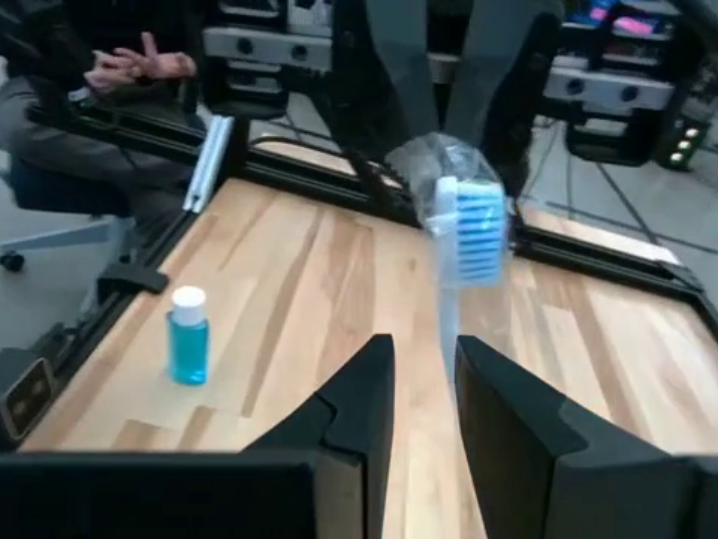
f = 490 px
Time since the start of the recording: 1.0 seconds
- Next, the distance between the spot at pixel (696, 177) and the table at (334, 315). Use a full sentence.
- In the real scene, the spot at pixel (696, 177) and the table at (334, 315) are separated by 219.5 in, point to point.
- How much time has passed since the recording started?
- 1.0 seconds have passed since the recording started.
- Of the toothbrush at (468, 225) and the table at (334, 315), which is a longer way from the camera? Use a full sentence.
- As for the toothbrush at (468, 225) and the table at (334, 315), the farther away is the table.
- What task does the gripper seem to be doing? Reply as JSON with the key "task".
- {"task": "holding or moving a plastic-wrapped toothbrush above a wooden table"}
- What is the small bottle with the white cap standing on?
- The small bottle is standing on the wooden tabletop.
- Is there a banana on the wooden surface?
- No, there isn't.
- I'd like to know which is nearer the camera: the spot at pixel (459, 166) or the spot at pixel (99, 376). Use a full sentence.
- Measured from the camera, the closer of the spot at pixel (459, 166) and the spot at pixel (99, 376) is the spot at pixel (459, 166).
